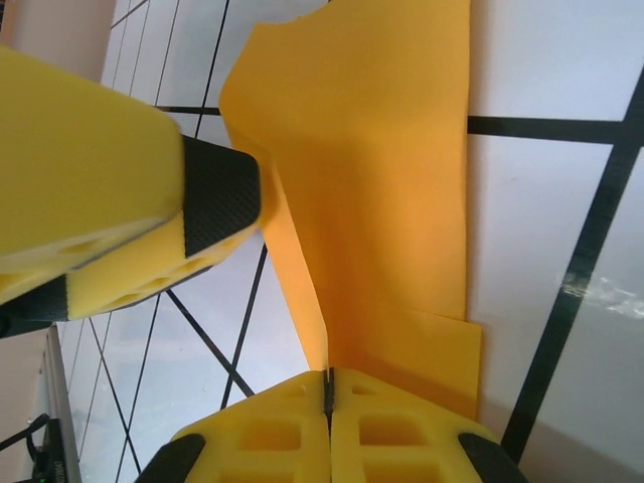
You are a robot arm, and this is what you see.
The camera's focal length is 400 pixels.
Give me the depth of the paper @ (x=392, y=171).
10.0 centimetres from the camera.
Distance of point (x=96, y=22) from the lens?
Depth: 53.6 centimetres.
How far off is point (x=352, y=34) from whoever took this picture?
It's 11.9 centimetres away.
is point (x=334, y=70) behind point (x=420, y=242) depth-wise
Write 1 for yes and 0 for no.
1
